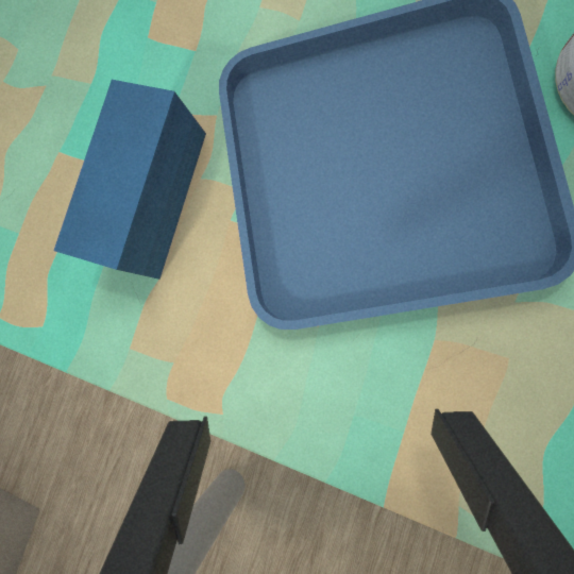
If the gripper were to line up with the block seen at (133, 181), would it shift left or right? Going by the photo, left.
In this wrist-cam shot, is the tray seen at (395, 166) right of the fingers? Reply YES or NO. YES.
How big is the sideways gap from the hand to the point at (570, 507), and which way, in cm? About 13.5 cm to the right.
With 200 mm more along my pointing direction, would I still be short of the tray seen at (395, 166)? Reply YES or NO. NO.
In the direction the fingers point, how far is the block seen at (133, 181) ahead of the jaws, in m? Something like 0.103 m.
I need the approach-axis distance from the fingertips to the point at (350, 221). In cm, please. 11.1 cm ahead.
